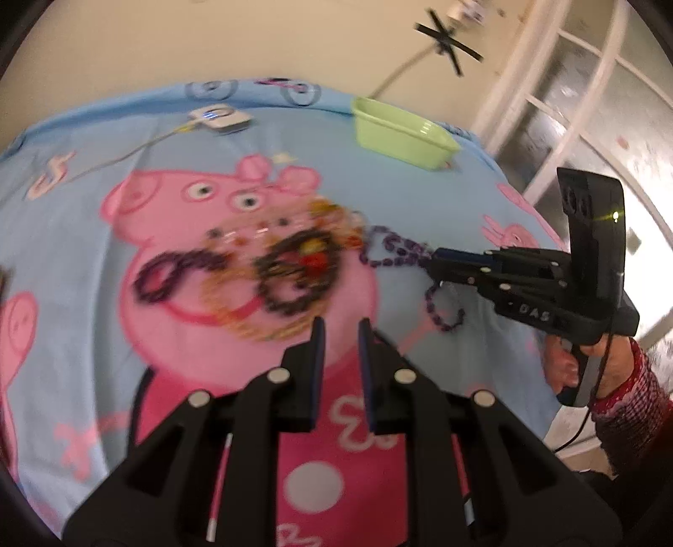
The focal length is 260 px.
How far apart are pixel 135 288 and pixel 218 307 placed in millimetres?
58

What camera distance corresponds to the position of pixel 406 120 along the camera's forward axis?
41.9 centimetres

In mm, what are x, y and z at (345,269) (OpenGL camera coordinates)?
(5, -1, -182)

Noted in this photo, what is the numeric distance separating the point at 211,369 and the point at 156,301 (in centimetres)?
5.3

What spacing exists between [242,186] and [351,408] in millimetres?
192

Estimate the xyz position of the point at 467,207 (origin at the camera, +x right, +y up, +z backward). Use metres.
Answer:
(0.173, 0.082, -0.316)

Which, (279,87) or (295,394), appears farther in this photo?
(279,87)

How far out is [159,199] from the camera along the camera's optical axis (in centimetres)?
17.2

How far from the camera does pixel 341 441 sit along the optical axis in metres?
0.109

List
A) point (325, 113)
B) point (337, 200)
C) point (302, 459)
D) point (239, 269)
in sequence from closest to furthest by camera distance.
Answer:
1. point (302, 459)
2. point (239, 269)
3. point (337, 200)
4. point (325, 113)

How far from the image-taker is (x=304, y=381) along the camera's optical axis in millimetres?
78

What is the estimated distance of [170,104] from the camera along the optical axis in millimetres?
278

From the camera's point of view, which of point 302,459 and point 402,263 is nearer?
point 302,459

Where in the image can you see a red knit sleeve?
[637, 418]

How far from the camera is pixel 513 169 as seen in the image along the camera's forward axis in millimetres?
605

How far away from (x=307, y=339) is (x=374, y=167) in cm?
24.0

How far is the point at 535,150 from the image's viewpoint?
20.33 inches

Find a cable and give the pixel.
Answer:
[165,136]

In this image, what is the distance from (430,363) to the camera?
0.496 feet

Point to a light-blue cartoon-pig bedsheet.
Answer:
(75, 252)
